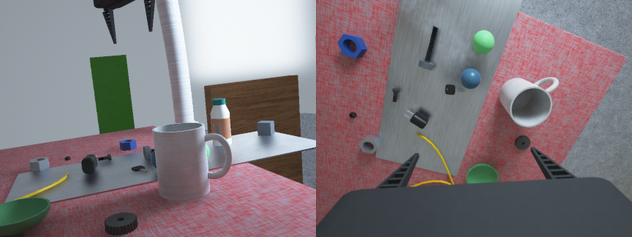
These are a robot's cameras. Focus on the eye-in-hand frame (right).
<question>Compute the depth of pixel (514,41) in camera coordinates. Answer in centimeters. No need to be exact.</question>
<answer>35 centimeters</answer>
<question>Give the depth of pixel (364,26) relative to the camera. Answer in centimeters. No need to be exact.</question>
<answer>33 centimeters</answer>
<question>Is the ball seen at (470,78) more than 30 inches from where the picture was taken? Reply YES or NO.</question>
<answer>NO</answer>
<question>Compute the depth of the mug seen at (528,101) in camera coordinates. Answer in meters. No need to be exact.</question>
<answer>0.40 meters</answer>
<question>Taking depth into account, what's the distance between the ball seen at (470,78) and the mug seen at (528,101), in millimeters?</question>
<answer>157 millimeters</answer>
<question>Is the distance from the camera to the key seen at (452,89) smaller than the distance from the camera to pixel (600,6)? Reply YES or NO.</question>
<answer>YES</answer>
